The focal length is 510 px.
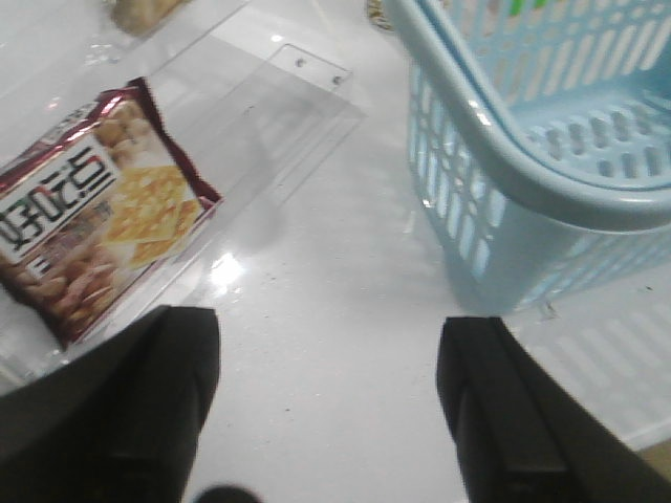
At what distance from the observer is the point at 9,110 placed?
0.51 meters

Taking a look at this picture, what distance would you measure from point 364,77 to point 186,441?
1.537 feet

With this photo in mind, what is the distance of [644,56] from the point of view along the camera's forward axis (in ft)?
1.48

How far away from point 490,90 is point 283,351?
0.740 ft

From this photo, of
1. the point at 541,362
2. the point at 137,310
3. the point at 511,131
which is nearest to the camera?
the point at 511,131

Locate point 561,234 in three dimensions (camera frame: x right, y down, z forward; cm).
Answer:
(11.0, 0.3, 25.3)

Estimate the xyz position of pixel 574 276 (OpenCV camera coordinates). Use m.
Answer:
(0.148, 0.030, 0.321)

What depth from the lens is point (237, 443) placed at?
33.2 centimetres

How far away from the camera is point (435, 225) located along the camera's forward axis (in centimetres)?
40.6

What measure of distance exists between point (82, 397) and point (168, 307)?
0.126 ft

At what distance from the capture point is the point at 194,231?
399 millimetres

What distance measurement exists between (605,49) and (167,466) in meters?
0.47

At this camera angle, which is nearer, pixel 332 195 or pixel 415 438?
pixel 415 438

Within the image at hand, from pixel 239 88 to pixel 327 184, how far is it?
15.3 cm

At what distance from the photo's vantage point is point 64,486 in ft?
0.23

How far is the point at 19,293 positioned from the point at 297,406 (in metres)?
0.18

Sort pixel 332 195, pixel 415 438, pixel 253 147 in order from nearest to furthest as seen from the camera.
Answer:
pixel 415 438, pixel 332 195, pixel 253 147

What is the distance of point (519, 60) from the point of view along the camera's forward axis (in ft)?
1.35

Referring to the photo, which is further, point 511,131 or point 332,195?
point 332,195

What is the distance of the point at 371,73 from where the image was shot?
0.52 metres

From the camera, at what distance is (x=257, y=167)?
458 mm

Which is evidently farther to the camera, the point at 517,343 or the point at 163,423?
the point at 517,343

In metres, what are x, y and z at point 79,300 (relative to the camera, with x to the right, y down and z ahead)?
(-0.168, 0.047, 0.338)
